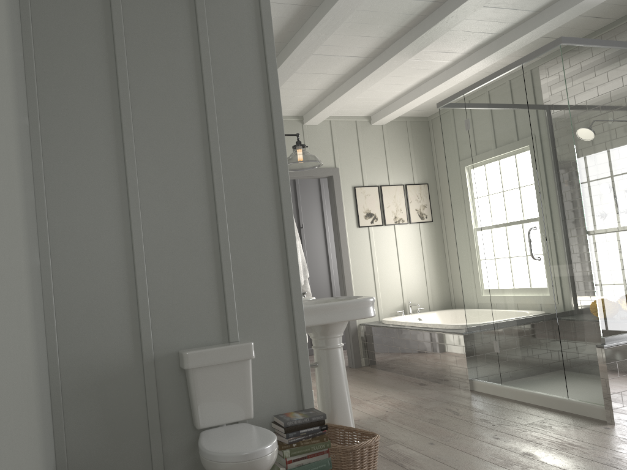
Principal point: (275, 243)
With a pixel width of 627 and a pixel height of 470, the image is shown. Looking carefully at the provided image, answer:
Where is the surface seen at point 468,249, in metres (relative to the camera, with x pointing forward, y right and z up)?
(4.28, 1.53, -0.05)

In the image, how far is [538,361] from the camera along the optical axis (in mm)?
3717

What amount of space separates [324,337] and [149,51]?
1776 millimetres

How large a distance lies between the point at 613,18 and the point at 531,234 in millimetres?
1969

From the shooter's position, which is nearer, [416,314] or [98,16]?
[98,16]

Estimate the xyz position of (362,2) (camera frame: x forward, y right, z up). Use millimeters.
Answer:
(3320, 533, 1481)

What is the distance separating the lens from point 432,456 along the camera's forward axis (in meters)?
2.96

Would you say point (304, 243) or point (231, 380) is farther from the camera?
point (304, 243)

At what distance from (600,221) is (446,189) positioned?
3.01 meters

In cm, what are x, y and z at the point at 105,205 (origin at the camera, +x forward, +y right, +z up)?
(241, -76, 17)

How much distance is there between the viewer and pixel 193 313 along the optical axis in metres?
2.50

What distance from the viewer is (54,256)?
2319 millimetres

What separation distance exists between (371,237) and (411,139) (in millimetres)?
1305

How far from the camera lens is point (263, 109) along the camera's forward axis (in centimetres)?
272

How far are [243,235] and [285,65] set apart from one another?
81.9 inches

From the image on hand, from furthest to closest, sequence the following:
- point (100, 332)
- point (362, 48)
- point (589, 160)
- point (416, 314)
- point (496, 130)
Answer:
point (416, 314)
point (362, 48)
point (496, 130)
point (589, 160)
point (100, 332)

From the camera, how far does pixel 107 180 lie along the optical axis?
7.96ft

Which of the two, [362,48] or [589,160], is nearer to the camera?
[589,160]

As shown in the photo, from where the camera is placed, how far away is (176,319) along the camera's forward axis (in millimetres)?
2471

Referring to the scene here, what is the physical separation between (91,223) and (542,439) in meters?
2.69

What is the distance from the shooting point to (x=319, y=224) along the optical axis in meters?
7.31

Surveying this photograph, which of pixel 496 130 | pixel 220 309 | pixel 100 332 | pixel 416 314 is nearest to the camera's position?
pixel 100 332

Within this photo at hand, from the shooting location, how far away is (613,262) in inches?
132
